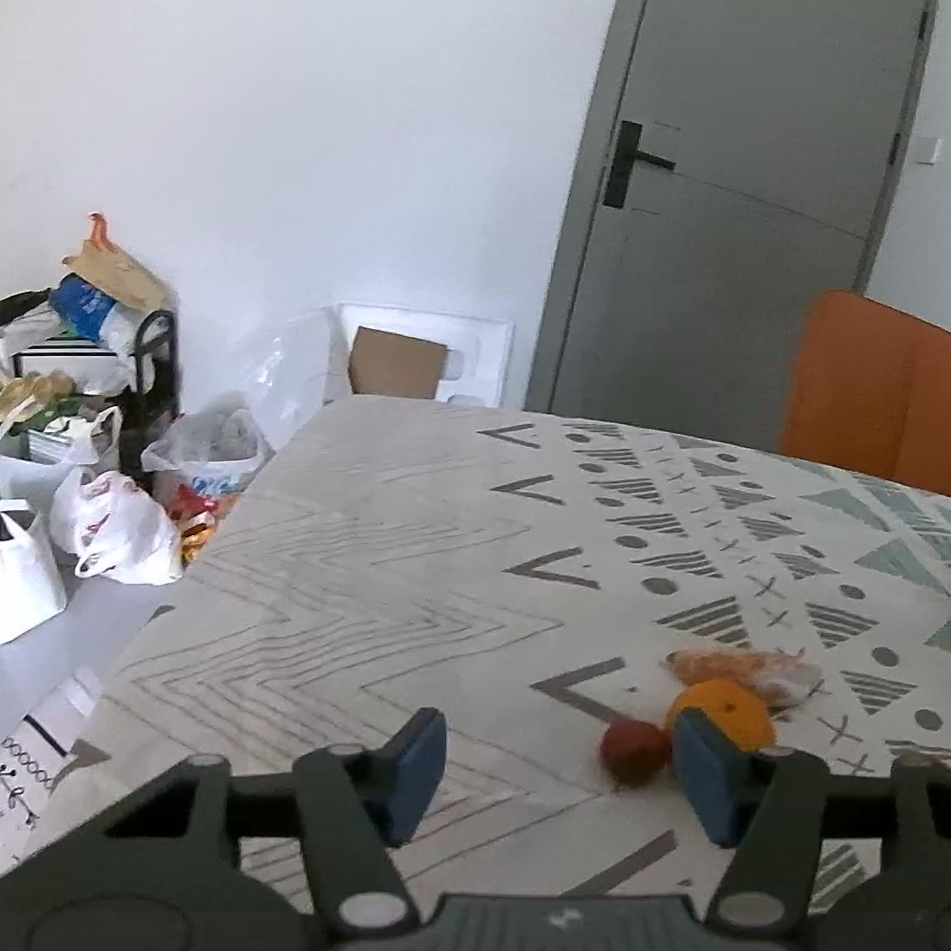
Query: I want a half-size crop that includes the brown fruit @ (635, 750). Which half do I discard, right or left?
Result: left
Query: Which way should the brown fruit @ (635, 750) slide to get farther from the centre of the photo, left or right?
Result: right
